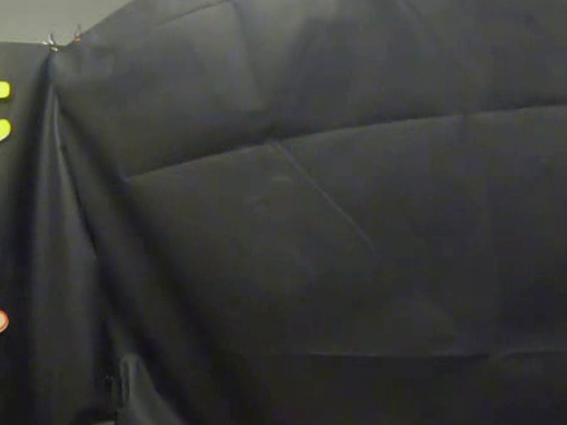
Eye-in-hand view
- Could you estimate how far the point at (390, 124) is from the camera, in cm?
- 58.0 cm
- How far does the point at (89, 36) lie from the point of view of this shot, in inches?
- 38.0 in
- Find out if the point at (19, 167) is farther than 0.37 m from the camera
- yes
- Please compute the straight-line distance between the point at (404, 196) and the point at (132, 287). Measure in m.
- 0.602 m
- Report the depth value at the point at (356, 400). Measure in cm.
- 55.6 cm
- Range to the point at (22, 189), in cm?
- 86.4 cm
